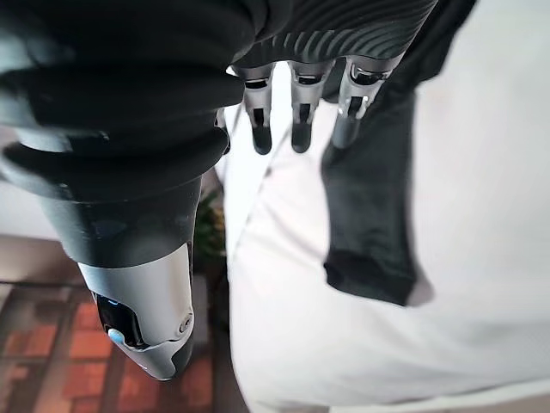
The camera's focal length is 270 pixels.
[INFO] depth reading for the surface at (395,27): 8.2 cm.
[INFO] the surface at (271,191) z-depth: 57.8 cm.
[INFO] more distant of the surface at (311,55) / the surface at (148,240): The surface at (311,55).
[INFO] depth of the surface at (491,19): 23.6 cm.
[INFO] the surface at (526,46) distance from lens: 21.3 cm.
